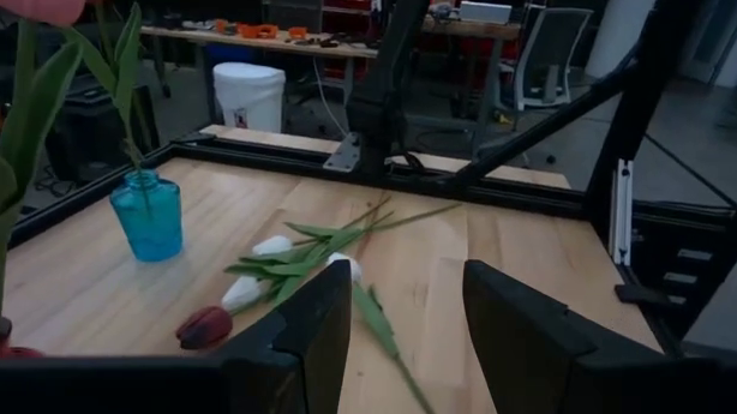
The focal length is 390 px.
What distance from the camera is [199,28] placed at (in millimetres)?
2848

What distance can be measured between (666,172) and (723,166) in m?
0.649

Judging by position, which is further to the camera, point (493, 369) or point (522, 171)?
point (522, 171)

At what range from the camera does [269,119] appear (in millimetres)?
2585

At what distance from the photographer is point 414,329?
1.295ft

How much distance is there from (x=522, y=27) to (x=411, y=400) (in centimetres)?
285.0

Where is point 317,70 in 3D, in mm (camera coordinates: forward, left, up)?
(3079, 402, 1078)

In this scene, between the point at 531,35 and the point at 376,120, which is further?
the point at 531,35

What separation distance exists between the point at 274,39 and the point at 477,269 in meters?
2.911

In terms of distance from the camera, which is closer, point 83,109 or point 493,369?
point 493,369

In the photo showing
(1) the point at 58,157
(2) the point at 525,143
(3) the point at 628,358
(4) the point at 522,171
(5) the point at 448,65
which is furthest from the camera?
(5) the point at 448,65

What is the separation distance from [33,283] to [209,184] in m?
0.273

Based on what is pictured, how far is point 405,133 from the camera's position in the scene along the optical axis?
65.2 centimetres

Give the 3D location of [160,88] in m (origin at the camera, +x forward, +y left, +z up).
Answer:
(3.670, 1.958, 1.116)

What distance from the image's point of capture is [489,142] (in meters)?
3.006

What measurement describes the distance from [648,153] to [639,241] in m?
3.585

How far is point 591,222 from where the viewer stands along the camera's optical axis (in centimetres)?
60.5

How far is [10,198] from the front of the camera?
6.84 inches

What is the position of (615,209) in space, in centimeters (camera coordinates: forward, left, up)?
(55.0, -35.5, -0.4)

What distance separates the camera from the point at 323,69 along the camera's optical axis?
319.5 centimetres

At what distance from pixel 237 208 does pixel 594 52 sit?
222.78 inches

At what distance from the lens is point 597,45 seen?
4.848 m

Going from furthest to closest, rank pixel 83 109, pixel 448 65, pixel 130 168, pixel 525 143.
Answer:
1. pixel 448 65
2. pixel 83 109
3. pixel 130 168
4. pixel 525 143
